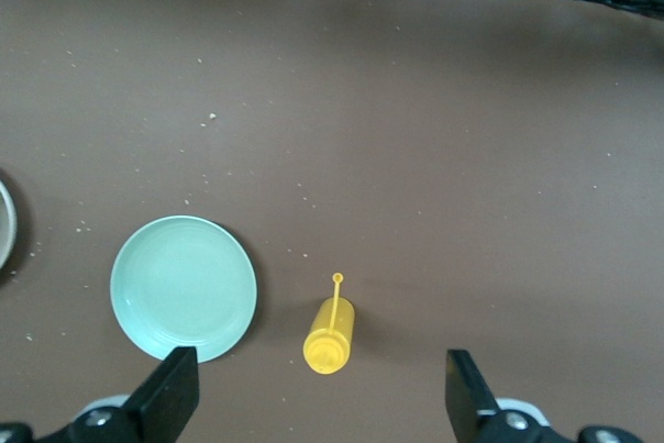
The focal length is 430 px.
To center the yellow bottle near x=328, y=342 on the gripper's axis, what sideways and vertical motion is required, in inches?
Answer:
left: 0.5 inches, then down: 4.3 inches
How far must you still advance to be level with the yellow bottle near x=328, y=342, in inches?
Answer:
about 10.1 inches
